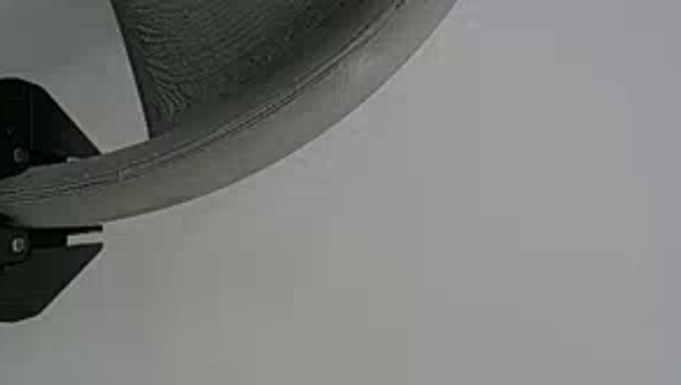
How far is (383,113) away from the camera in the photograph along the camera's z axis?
289 millimetres

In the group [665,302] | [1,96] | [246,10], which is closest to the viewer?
[1,96]

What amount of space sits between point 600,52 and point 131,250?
0.290 m

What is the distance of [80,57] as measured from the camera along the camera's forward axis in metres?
0.301

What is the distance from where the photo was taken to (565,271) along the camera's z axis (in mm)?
282

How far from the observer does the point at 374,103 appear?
28.9 cm

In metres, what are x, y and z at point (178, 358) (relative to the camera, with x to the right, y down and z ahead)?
(-0.099, 0.101, 0.299)

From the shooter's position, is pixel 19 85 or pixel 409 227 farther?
pixel 409 227

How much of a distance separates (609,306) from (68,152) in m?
0.275

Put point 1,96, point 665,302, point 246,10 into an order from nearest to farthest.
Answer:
point 1,96 → point 246,10 → point 665,302

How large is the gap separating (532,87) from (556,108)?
0.017 meters

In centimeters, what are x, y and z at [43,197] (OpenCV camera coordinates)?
(-6.8, 0.1, 11.0)

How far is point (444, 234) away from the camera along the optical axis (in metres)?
0.287

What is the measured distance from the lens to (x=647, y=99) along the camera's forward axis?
27.9cm

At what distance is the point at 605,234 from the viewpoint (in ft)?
0.921

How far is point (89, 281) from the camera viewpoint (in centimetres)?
30.3

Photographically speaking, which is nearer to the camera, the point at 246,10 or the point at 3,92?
the point at 3,92

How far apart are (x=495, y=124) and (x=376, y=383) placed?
161 mm

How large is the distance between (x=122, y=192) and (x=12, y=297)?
0.119ft

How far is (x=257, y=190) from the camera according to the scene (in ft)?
0.965

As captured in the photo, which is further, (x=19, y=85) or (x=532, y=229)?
(x=532, y=229)

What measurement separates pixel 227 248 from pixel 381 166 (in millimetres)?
102

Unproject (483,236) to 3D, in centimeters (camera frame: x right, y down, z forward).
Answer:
(7.9, 2.5, 28.5)
